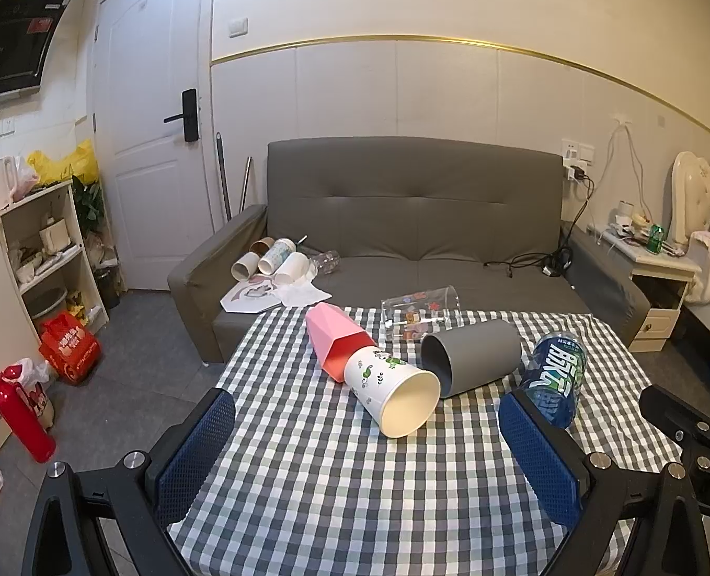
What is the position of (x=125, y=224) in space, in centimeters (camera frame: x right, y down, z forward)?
(-133.9, -38.1, 150.2)

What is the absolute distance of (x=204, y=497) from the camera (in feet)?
0.72

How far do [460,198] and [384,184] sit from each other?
28.5 cm

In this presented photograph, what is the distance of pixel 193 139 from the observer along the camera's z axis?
4.026 feet

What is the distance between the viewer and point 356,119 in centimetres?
113.8

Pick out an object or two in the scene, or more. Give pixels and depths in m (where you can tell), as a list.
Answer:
- worktop (357,507): 0.220 m
- sofa (409,215): 1.148 m
- grey cup (469,359): 0.301 m
- clear glass cup (419,312)
- pink cup (333,343): 0.338 m
- white paper cup (390,390): 0.262 m

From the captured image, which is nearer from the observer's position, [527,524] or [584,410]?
[527,524]

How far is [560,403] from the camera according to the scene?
0.783 ft

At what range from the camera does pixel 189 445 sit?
0.238 feet

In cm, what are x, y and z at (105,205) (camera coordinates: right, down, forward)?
(-149.5, -51.0, 145.7)

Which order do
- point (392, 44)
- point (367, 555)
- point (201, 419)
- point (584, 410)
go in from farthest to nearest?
point (392, 44) > point (584, 410) > point (367, 555) > point (201, 419)

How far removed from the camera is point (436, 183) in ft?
3.62

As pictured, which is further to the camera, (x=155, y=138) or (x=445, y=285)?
(x=155, y=138)

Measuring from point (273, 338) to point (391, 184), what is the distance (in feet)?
2.84

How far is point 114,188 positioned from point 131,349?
3.088 ft

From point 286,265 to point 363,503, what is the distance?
891 mm

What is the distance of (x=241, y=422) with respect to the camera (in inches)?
11.94

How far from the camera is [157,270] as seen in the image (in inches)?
63.31
